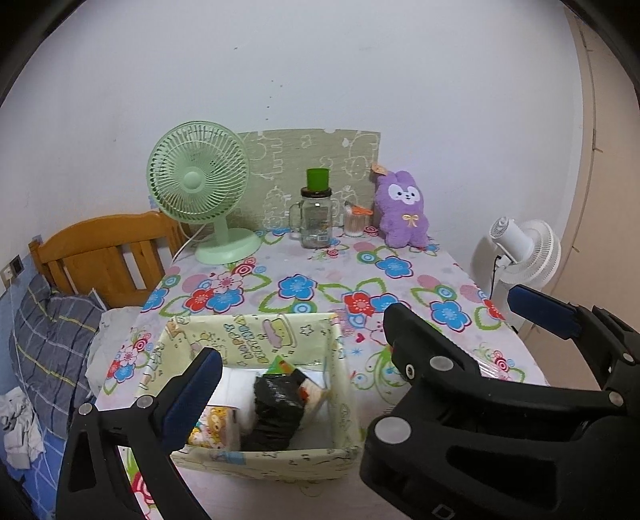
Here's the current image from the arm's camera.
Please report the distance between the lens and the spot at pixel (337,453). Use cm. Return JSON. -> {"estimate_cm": 13.9}
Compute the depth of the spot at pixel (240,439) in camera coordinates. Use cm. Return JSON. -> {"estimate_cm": 19.4}
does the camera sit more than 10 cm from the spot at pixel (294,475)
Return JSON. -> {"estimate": true}
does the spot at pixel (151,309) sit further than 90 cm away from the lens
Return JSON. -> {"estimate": false}
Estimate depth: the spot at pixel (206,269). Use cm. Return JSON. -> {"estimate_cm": 51.9}
